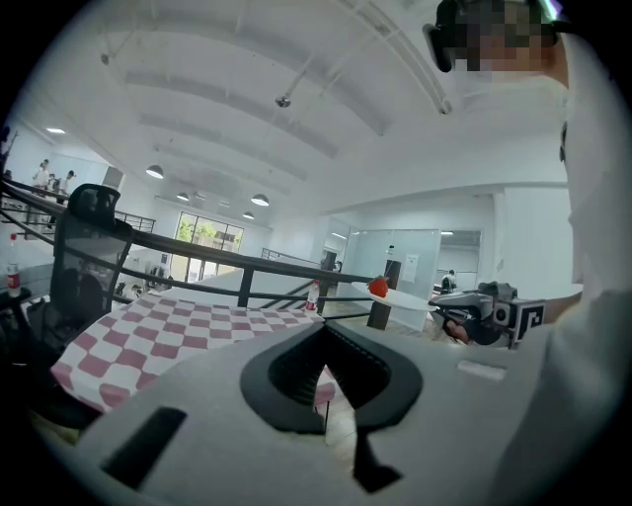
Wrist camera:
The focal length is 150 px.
### Is the strawberry at (377,288) less than 1.9 ft away from where the picture was taken? Return a boolean.
True

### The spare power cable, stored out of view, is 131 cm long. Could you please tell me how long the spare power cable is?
131 cm

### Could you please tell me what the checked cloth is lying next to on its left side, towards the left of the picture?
A black mesh-backed chair

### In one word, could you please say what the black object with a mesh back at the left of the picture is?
Chair

### Check whether the distance from the camera to pixel (333,127) is below 5 ft. Return a boolean.
False

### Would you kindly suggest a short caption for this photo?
Gripper's view of a bright indoor workspace

